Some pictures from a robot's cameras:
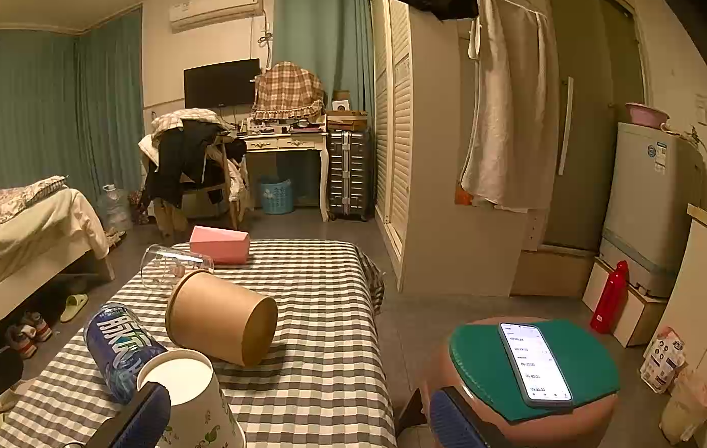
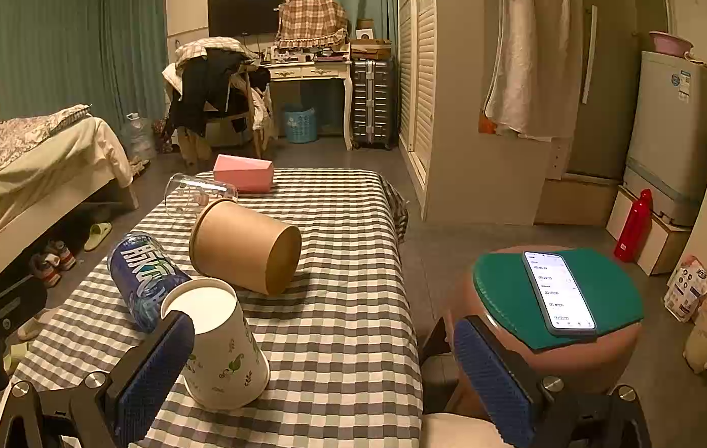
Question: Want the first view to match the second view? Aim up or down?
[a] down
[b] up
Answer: a

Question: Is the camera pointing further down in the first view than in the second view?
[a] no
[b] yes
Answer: a

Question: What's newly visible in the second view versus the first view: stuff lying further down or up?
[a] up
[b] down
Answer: b

